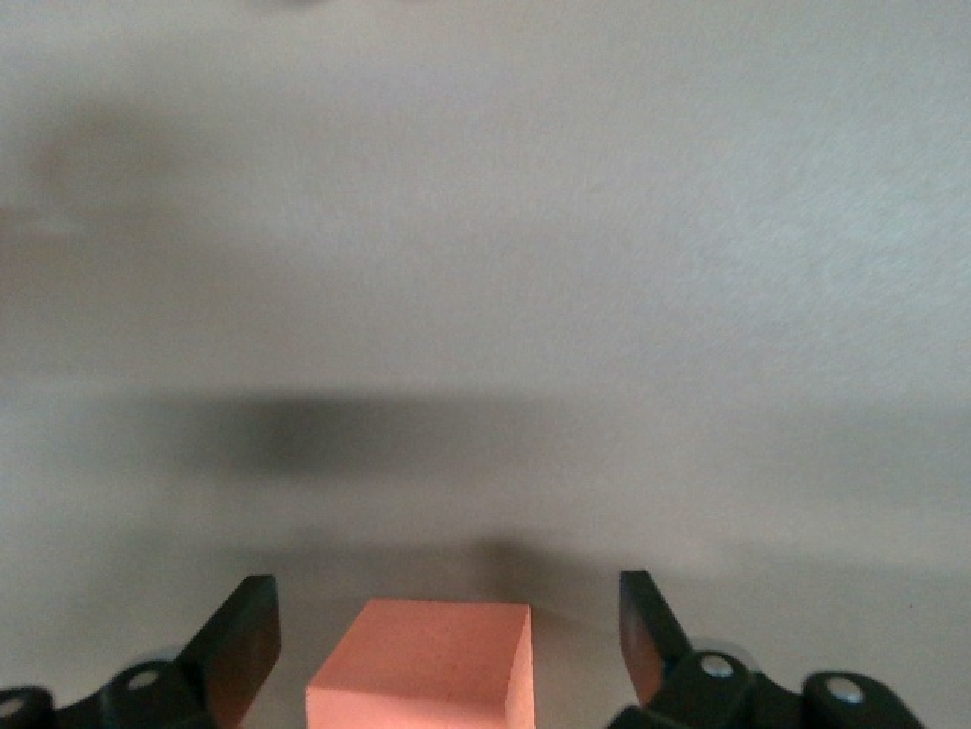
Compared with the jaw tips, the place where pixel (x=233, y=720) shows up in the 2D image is lower.
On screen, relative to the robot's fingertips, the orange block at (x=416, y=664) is lower.
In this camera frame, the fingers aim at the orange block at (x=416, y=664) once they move down.
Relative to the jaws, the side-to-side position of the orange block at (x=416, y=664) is 11 mm to the left.
